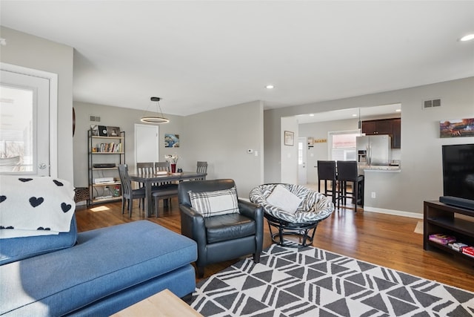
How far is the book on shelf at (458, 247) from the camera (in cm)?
249.6
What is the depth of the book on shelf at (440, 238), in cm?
269.8
